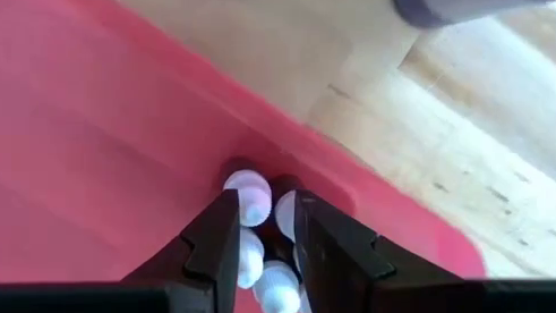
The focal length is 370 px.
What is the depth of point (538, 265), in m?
0.185
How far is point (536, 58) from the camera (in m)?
0.167
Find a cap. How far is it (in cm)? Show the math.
Location: (250, 259)
Opposite edges: (250, 288), (252, 232)
Span in the image = sqrt((252 - 250)^2 + (288 - 232)^2) = 56 px
Actual span: about 1.9 cm
Depth = focal length * actual span / span in the image = 370 * 1.9 / 56 = 12.6 cm
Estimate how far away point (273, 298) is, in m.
0.128
